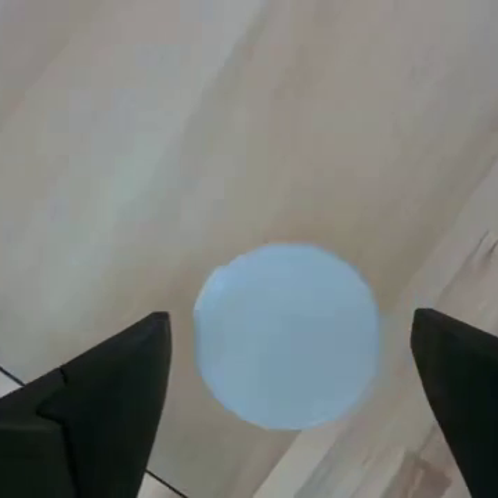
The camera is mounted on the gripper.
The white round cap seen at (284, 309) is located 0.7 cm from the end effector's fingertips.
